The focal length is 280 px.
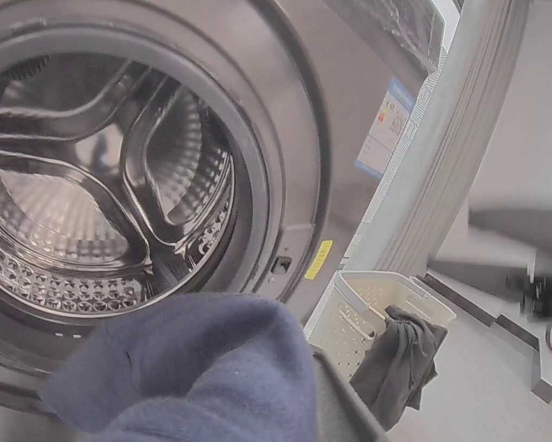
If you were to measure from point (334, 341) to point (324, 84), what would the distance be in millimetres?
599

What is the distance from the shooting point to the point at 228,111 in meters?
0.20

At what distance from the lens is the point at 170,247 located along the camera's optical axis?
1.876 feet

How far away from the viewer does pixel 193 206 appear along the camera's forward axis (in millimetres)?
579

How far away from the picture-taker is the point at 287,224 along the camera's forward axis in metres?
0.30

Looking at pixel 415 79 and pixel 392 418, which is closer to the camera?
pixel 415 79

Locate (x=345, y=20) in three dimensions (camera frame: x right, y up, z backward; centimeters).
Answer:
(6.1, 17.7, -20.7)

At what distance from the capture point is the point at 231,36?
0.18 metres

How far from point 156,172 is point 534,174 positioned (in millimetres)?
2511

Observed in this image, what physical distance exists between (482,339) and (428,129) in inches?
56.06

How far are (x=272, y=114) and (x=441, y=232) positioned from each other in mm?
2239

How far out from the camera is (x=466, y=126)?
1513 millimetres

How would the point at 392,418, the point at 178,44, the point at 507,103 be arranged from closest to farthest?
the point at 178,44
the point at 392,418
the point at 507,103

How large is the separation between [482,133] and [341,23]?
7.327ft

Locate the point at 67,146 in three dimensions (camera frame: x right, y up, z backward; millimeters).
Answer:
(-331, 111, -376)

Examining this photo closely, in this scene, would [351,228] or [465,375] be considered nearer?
[351,228]

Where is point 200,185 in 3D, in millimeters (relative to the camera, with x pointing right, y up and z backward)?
(-158, 73, -572)

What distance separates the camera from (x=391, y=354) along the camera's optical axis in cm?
51.7

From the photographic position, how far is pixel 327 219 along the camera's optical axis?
1.044 ft

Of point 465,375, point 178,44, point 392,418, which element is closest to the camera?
point 178,44

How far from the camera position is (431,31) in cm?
26.5

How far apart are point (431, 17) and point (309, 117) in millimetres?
217

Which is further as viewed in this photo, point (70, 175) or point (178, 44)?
point (70, 175)
